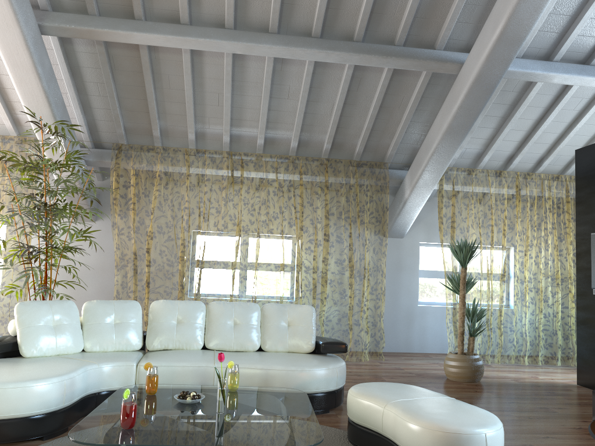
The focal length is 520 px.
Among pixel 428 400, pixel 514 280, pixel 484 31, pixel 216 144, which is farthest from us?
pixel 514 280

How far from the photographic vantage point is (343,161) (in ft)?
41.1

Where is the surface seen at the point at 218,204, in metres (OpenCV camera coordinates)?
(-1.90, -0.45, 12.33)

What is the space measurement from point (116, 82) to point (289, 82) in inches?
74.7

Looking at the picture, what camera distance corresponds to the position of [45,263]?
5055mm

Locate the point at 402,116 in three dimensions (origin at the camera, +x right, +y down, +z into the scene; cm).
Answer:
(126, -128, 621)

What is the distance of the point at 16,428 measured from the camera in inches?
119

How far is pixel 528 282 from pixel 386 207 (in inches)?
162

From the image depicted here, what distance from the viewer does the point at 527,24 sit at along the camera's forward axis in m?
4.44

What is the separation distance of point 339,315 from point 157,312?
808cm

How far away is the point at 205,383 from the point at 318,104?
11.4ft

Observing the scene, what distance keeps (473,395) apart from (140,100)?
4.72m

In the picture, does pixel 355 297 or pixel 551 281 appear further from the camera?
pixel 551 281

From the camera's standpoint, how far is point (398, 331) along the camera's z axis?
7.45 m

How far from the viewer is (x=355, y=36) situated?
16.8 feet

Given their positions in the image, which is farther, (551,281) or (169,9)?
(551,281)

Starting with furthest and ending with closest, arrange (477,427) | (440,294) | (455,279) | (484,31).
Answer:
(440,294), (455,279), (484,31), (477,427)

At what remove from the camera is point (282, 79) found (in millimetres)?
5672

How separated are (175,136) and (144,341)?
2.92m

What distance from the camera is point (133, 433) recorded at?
7.90ft

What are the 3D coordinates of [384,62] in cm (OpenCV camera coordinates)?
(87, -161, 516)

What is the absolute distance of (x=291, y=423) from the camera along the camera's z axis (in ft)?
8.81

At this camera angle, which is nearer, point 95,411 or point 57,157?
point 95,411
